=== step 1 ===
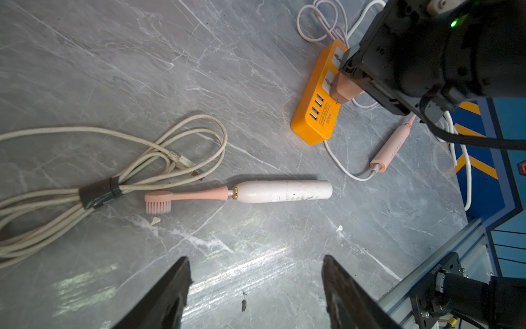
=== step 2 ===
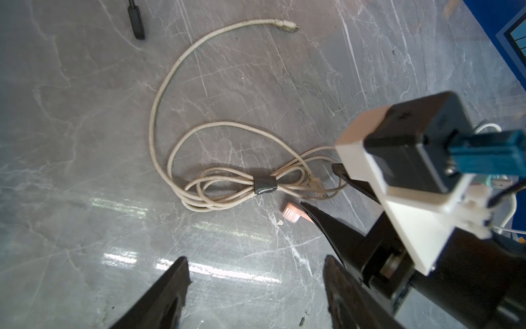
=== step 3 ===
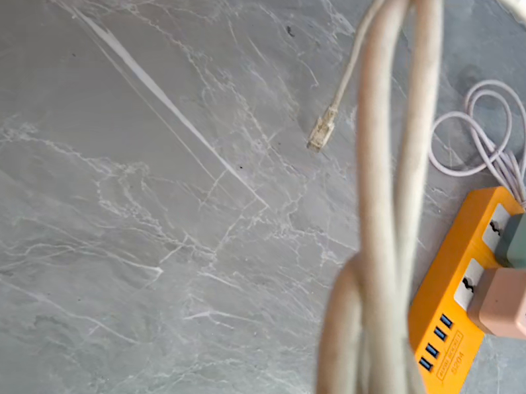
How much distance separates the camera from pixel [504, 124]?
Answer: 36.0 cm.
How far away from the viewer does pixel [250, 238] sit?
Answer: 28.0 cm.
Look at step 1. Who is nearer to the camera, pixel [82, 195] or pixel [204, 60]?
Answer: Pixel [82, 195].
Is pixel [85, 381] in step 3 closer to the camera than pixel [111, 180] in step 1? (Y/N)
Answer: N.
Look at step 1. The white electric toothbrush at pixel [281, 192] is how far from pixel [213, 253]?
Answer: 9.5 cm.
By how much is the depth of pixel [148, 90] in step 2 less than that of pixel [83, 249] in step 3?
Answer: 8.8 cm.
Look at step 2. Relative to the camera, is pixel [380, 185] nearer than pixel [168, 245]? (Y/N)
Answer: Y.
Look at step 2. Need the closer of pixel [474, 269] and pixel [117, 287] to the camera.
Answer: Pixel [474, 269].
